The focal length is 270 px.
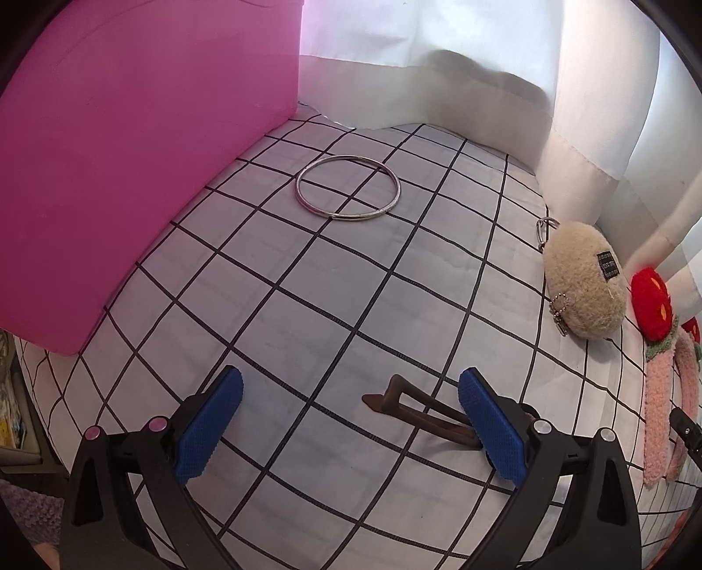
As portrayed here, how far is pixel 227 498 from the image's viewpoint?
8.5 cm

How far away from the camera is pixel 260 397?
11.0 cm

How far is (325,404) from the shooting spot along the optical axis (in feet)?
0.363

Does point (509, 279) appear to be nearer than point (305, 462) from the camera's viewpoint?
No

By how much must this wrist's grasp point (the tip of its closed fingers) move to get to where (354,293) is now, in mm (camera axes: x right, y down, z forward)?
(2, -35, 6)

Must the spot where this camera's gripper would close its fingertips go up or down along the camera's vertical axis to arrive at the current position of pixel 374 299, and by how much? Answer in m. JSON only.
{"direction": "up", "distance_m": 0.032}

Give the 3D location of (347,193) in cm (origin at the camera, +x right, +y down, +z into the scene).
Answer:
(-0.3, -6.7, 17.2)

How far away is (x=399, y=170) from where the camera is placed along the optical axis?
18.8 cm

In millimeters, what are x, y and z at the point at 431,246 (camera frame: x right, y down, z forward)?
(48, -28, 154)

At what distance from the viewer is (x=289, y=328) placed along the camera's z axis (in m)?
0.127

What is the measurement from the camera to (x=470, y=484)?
0.093 meters

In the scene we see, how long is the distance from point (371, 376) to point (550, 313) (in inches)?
4.76

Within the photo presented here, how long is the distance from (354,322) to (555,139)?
0.710ft

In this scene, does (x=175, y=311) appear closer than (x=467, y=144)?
Yes

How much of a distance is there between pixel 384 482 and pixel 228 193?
200 millimetres

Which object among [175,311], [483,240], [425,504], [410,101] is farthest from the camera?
[410,101]

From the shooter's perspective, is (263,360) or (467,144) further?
(467,144)

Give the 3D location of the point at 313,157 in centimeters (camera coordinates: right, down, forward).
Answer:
(-2.9, -10.7, 19.2)

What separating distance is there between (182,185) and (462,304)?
0.191 m

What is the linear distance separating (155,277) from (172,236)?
0.032 m

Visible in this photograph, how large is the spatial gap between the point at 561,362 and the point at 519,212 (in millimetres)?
120

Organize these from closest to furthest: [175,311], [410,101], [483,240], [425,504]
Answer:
[425,504] → [175,311] → [483,240] → [410,101]

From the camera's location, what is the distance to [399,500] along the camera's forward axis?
0.297 ft

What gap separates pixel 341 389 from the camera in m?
0.114

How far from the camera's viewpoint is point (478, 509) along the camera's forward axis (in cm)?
8.6

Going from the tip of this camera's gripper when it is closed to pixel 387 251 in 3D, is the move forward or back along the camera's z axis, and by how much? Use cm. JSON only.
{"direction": "forward", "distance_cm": 2.0}

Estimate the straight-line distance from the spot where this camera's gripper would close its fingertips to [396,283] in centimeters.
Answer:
4.8
